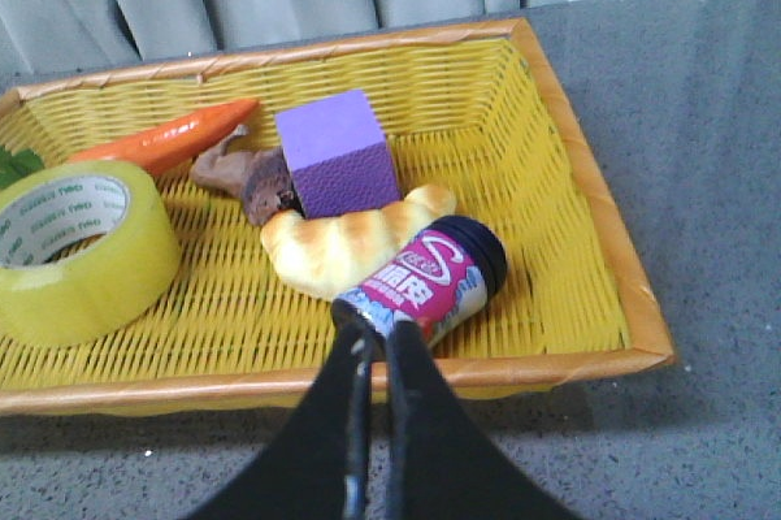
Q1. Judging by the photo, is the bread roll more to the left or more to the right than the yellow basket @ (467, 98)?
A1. left

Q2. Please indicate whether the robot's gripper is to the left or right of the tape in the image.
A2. right

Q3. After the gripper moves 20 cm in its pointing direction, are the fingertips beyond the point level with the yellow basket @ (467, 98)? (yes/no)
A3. no

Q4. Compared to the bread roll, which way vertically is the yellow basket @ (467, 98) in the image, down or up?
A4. up

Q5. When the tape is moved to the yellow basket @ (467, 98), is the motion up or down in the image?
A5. up

